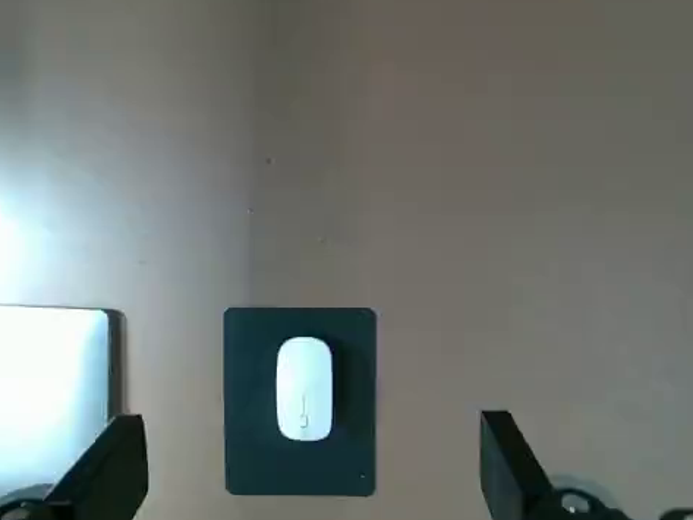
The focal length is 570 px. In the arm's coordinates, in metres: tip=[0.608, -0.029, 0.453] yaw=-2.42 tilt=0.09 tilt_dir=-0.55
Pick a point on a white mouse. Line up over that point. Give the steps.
White mouse: pixel (304, 368)
Going straight down, the gripper lands at: (354, 253)
Error right in the image: about -0.050 m
Error up in the image: about -0.112 m
Image right, in the arm's axes = (cos(yaw), sin(yaw)) = (cos(-2.42), sin(-2.42)) = (-0.751, -0.661)
Image up, in the arm's axes = (-sin(yaw), cos(yaw)) = (0.661, -0.751)
Move = error right * image right + error up * image up = -0.050 * (-0.751, -0.661) + (-0.112) * (0.661, -0.751) = (-0.036, 0.117) m
New position = tip + move = (0.608, -0.029) + (-0.036, 0.117) = (0.572, 0.088) m
Distance to move = sqrt((-0.036)^2 + 0.117^2) = 0.122 m
Already lined up (within 0.02 m)? 0.122 >= 0.02, so no
